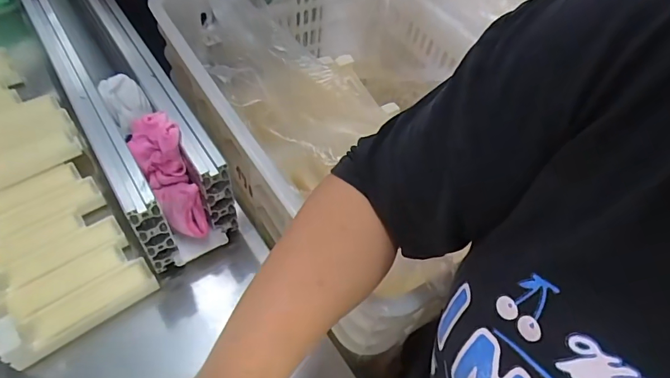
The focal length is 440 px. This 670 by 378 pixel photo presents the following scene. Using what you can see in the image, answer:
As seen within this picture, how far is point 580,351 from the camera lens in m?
0.189

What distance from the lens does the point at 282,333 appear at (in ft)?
0.840

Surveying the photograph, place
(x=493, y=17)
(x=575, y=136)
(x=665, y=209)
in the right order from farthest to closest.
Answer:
(x=493, y=17), (x=575, y=136), (x=665, y=209)

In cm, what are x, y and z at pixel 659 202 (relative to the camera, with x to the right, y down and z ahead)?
(12.2, 0.5, 16.7)

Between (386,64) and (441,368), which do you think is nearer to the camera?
(441,368)

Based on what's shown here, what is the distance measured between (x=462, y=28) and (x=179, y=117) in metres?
0.423

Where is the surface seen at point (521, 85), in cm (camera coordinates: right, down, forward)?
(9.1, -5.0, 21.6)

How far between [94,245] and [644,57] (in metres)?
0.514

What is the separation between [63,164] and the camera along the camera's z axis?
0.552 meters

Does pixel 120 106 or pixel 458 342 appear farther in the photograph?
pixel 120 106

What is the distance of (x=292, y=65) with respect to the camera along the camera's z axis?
23.33 inches

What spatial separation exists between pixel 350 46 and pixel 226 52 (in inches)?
11.57

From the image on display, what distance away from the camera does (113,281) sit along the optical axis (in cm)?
46.9

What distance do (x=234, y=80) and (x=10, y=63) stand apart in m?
0.336

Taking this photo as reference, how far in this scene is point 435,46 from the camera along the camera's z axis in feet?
2.226

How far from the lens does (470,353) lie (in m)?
0.234

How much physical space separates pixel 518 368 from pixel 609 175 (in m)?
0.098

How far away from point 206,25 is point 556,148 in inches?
23.14

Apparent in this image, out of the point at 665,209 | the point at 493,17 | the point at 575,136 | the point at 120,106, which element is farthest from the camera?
the point at 493,17

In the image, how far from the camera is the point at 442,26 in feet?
2.153

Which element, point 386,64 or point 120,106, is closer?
point 120,106

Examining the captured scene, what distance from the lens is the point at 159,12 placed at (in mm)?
571

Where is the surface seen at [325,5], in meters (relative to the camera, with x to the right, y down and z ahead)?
(-0.017, -0.328, 0.792)
